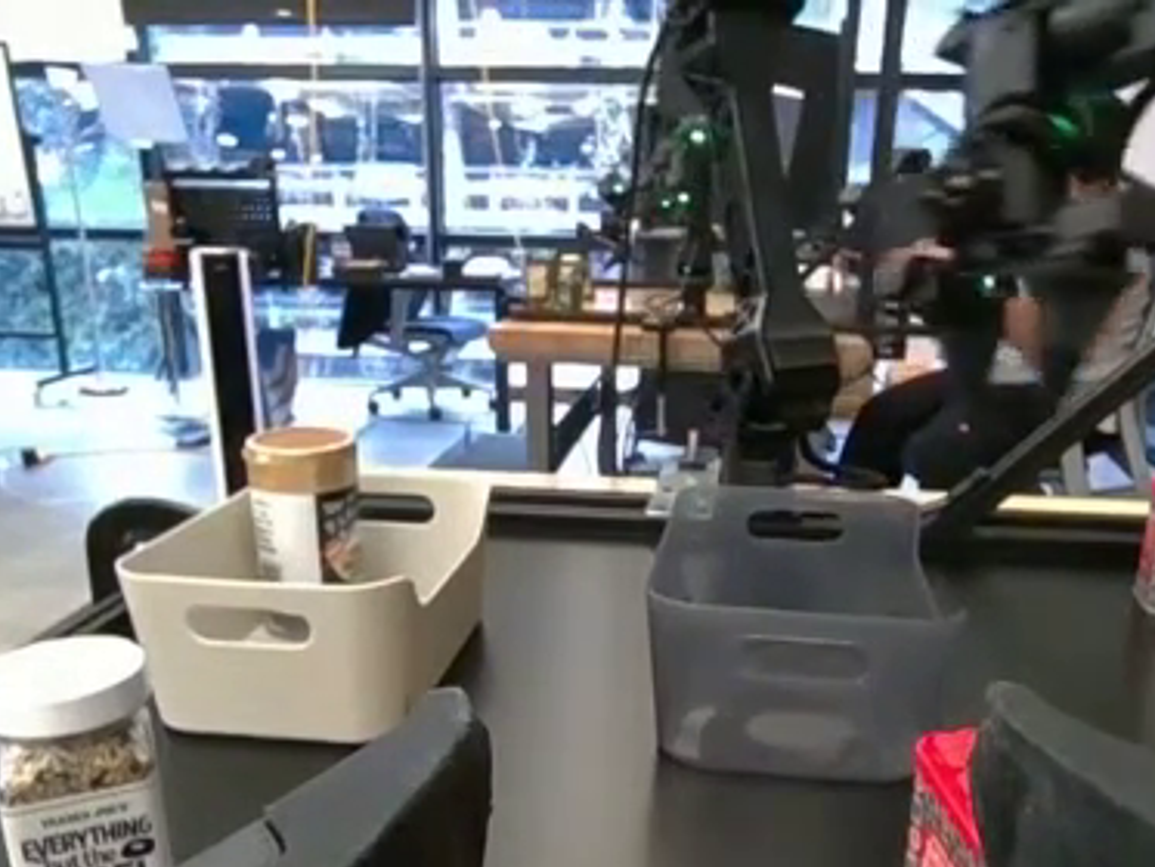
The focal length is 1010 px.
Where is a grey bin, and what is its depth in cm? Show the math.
Position in the image: (806, 648)
Opposite edges: (652, 626), (961, 644)
Apparent span = √((961 − 652)² + (644 − 626)²) = 310 px
Real span ≈ 14.0 cm
Distance from the camera = focal length × real span / apparent span = 1010 × 14.0 / 310 = 45.6 cm
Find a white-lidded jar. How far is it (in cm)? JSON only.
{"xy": [63, 692], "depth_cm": 32.8}
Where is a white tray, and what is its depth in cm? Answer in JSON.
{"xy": [249, 679], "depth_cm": 49.9}
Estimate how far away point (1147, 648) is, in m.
0.644
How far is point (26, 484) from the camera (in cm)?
343.7
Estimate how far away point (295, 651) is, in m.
0.484
